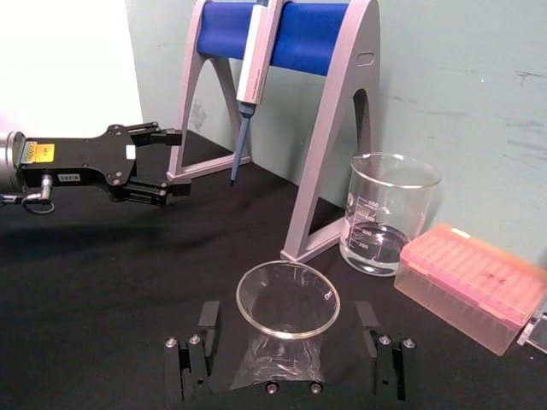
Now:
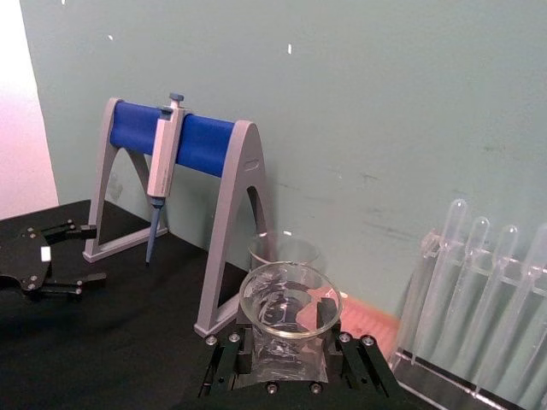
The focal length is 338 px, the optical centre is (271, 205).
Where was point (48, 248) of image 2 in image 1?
[133, 147]
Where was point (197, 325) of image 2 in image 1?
[283, 252]
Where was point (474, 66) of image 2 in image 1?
out of view
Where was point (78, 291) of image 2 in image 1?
[162, 193]
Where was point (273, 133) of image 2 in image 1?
[391, 29]
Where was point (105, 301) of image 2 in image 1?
[187, 219]
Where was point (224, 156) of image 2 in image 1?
[332, 47]
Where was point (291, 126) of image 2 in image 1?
[417, 16]
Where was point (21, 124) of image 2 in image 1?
[113, 52]
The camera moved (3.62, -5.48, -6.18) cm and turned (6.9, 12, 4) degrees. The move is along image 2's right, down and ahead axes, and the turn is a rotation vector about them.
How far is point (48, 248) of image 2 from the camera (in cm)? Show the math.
Same point in image 1: (133, 147)
Lens distortion: small
Corrected for the turn = (133, 147) rotated by (-6.9, -12, -4) degrees = (41, 197)
Disparity in y = 197 - 248 = -51 px
Pixels from centre = 197 - 205 = -8 px
Depth = (focal length * move down - pixels from centre * move ahead) / disparity = (338 * (-5.48) - (-8) * (-6.18)) / (-51) = (-1852.24 - 49.44) / (-51) = -1901.68 / (-51) = 37.3 cm
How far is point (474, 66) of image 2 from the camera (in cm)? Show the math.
Same point in image 1: out of view, so can't triangulate
Depth ~ 31.5 cm
